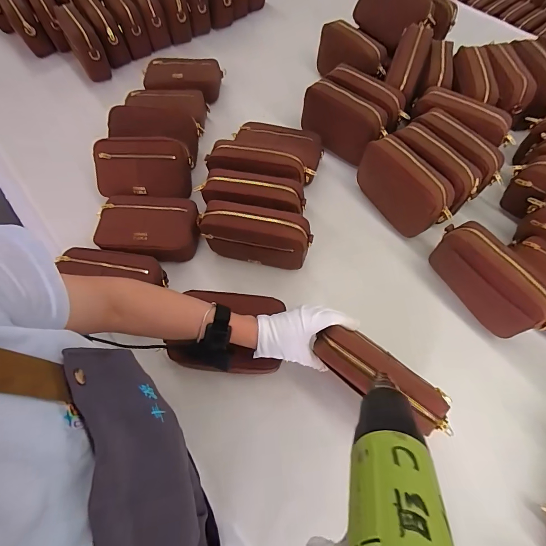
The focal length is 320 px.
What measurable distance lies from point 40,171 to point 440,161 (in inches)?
47.66

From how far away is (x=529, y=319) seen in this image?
0.486 metres

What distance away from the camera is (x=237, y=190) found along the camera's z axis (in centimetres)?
58.7

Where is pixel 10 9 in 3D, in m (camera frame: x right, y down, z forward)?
(-0.704, -0.705, 0.868)

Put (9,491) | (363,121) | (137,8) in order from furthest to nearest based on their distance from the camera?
(137,8) > (363,121) > (9,491)

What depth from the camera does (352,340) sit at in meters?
0.460

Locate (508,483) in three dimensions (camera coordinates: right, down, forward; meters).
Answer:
(0.348, 0.311, 0.479)

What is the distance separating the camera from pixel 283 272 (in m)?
0.647

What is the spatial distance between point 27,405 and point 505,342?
2.151 feet

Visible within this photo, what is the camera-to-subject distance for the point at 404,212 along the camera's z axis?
0.651 metres

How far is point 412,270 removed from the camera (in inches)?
24.58

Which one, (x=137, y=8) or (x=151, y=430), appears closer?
(x=151, y=430)

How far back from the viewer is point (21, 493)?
183 millimetres

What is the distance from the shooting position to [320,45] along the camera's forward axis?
830 millimetres

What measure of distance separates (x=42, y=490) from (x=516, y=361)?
0.647 metres

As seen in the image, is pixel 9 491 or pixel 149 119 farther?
pixel 149 119

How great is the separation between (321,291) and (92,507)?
0.478 meters

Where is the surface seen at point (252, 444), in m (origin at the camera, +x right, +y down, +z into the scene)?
(-0.032, 0.273, 0.517)

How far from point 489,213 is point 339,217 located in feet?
1.056

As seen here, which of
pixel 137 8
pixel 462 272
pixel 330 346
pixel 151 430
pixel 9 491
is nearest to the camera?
pixel 9 491

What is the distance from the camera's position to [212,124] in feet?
2.783

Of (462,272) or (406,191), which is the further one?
(406,191)

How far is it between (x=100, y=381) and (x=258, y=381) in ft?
1.127
